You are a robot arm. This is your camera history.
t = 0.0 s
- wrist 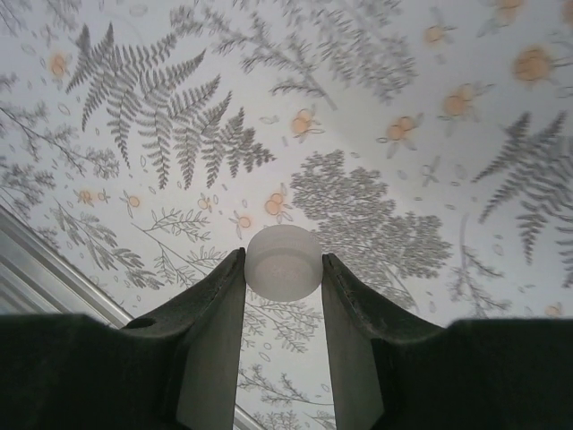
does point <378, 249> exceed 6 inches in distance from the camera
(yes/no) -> Yes
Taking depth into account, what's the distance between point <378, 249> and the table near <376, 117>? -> Roughly 3.5 inches
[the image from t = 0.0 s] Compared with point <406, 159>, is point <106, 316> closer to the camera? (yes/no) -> No
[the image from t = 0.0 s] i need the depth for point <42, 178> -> Roughly 11.0 inches
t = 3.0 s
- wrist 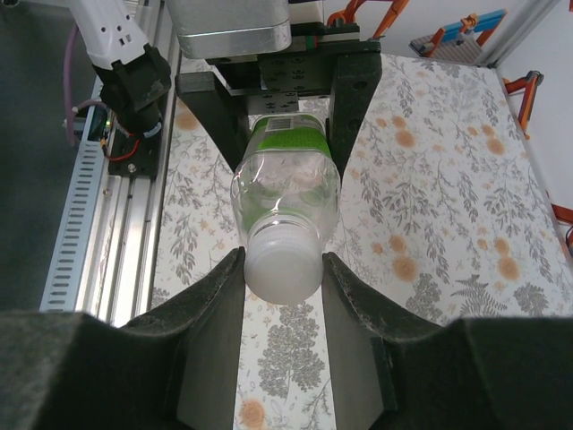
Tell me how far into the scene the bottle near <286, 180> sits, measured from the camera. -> Roughly 6.9 inches
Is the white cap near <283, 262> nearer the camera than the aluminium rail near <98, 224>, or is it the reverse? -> The white cap
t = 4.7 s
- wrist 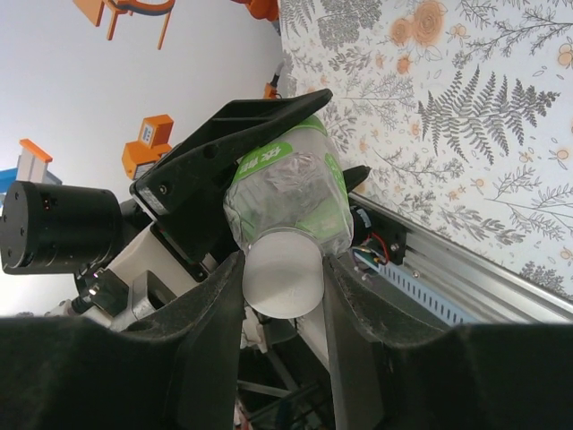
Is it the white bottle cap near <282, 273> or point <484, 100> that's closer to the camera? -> The white bottle cap near <282, 273>
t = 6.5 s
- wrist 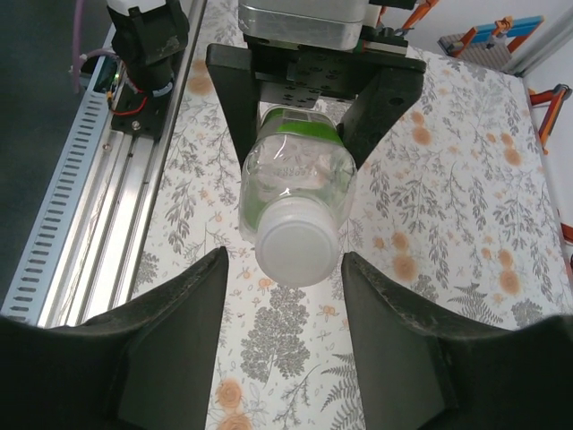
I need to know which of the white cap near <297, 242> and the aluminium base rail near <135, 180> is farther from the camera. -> The aluminium base rail
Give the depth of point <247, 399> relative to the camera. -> Roughly 16.7 inches
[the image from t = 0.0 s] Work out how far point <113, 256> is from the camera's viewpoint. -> Roughly 11.4 inches
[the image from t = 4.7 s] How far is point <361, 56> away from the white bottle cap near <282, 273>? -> Roughly 17.9 inches
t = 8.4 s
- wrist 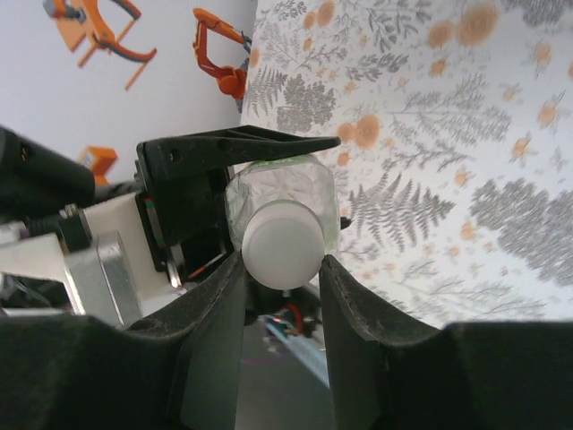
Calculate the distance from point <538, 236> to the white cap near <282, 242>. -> Roughly 11.8 inches
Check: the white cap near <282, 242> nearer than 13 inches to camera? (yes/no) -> Yes
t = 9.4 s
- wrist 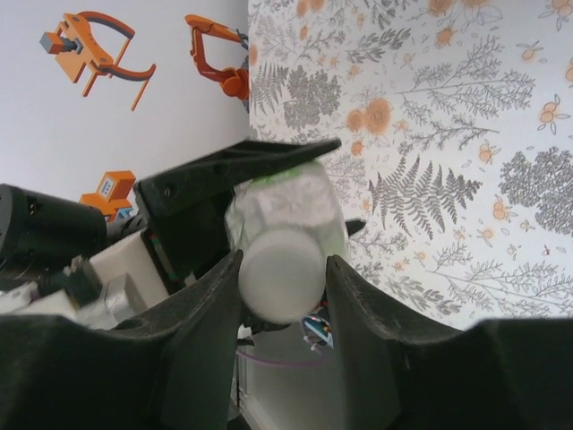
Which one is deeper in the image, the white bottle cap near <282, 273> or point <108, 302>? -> Point <108, 302>
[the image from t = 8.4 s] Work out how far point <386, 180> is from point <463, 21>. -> Roughly 7.6 inches
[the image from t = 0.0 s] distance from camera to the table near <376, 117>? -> Roughly 8.7 inches
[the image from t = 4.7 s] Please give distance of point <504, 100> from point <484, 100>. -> Roughly 0.9 inches
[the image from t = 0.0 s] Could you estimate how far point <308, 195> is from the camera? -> Roughly 9.6 inches
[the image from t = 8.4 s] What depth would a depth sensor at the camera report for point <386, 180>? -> Roughly 18.2 inches
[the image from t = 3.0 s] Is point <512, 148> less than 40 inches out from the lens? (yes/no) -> Yes
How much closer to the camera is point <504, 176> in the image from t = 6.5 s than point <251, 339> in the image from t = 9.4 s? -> 9.1 inches
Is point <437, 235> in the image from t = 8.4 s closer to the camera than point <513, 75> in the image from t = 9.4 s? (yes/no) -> No
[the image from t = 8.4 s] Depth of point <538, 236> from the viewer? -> Roughly 12.8 inches
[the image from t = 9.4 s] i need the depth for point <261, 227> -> Roughly 6.7 inches
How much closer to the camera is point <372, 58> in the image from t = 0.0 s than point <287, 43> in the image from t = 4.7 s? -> 18.2 inches
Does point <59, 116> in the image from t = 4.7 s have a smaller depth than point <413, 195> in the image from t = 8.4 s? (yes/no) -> No
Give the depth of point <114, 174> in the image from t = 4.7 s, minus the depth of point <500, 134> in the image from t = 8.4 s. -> 13.5 inches
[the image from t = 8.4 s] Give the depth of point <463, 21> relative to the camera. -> Roughly 15.0 inches
